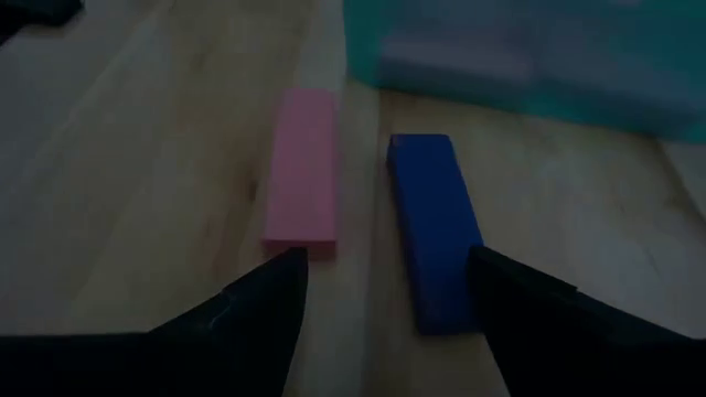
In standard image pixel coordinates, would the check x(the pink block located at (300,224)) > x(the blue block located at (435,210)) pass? no
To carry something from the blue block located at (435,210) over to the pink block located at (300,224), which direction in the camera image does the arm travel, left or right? left
